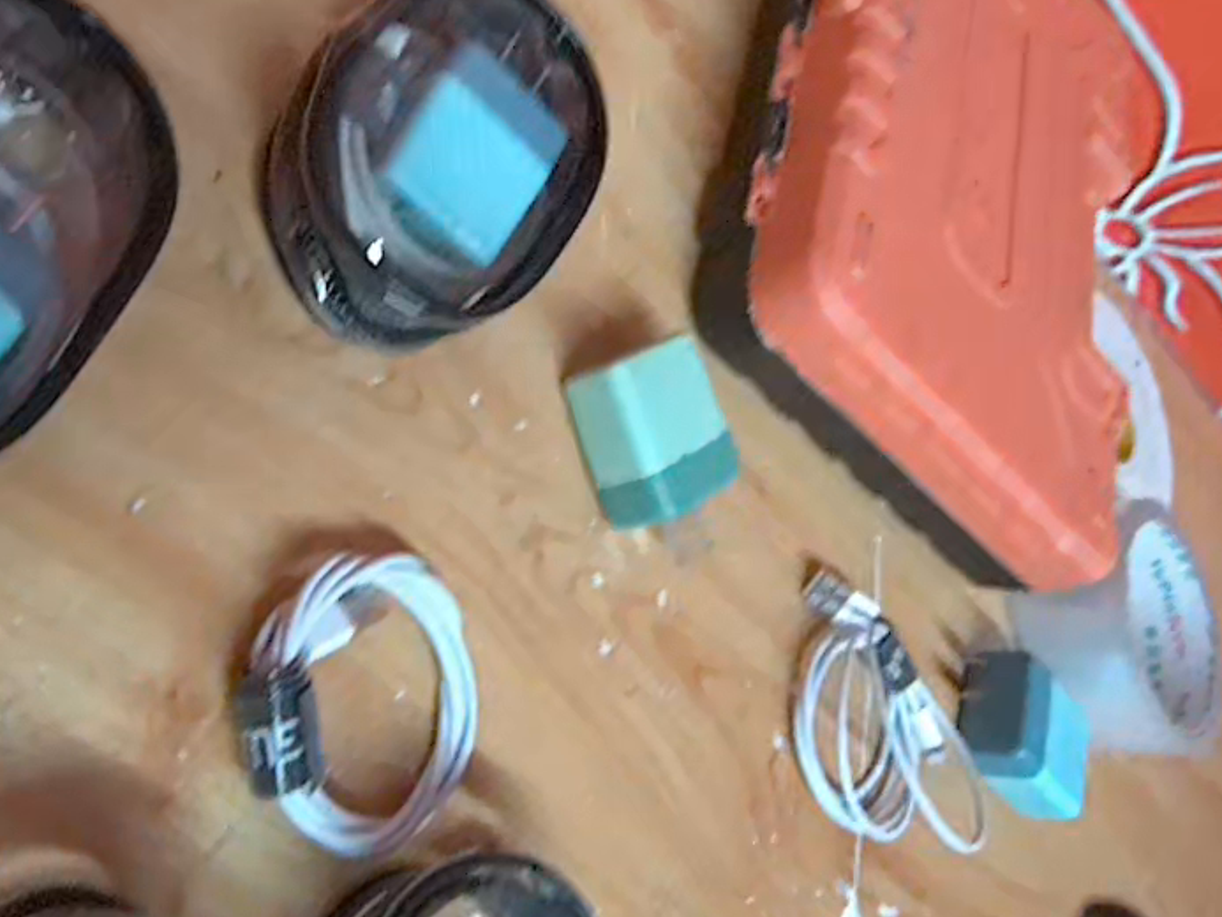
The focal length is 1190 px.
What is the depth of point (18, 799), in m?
0.23
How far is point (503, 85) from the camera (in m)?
0.32
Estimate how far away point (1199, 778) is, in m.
0.54
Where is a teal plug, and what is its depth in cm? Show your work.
Pixel: (648, 420)
Edge pixels: (586, 462), (719, 411)
Size in pixels = sqrt((719 - 586)^2 + (462 - 411)^2) = 142 px
Real size: about 4.3 cm
Depth = focal length * real size / size in pixels = 1190 * 4.3 / 142 = 36.0 cm
